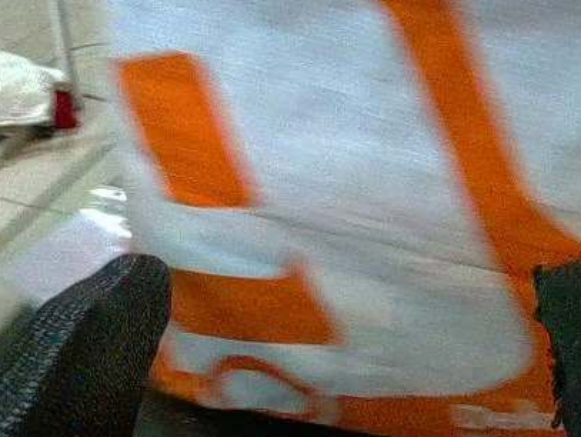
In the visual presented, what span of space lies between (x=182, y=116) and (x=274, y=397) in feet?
0.499

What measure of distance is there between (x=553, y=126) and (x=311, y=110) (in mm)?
76

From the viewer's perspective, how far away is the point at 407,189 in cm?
19.5

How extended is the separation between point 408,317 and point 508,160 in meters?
0.080

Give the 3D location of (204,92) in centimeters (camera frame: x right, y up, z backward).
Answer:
(-3.0, 4.5, -20.5)

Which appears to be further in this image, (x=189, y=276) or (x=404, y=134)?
(x=189, y=276)

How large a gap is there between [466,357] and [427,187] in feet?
0.278

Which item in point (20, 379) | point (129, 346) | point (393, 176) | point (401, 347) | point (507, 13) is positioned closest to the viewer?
point (20, 379)

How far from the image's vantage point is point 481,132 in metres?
0.177

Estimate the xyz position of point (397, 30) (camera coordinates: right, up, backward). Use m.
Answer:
(0.032, 0.056, -0.170)

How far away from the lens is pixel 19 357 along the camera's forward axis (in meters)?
0.066

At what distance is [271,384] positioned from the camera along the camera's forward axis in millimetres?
283

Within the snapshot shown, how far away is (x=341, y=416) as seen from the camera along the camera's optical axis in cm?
28.4

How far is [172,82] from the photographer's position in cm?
21.0

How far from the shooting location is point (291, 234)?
22.2cm

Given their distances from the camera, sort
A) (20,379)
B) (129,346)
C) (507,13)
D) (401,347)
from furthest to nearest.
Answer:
1. (401,347)
2. (507,13)
3. (129,346)
4. (20,379)

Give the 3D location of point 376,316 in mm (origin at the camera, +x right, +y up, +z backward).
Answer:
(35, -40, -233)

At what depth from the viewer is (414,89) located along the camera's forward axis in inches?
6.95

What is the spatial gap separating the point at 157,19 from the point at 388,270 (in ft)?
0.406

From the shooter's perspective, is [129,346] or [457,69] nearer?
[129,346]

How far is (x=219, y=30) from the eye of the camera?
192 millimetres

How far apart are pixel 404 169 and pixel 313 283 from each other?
66mm
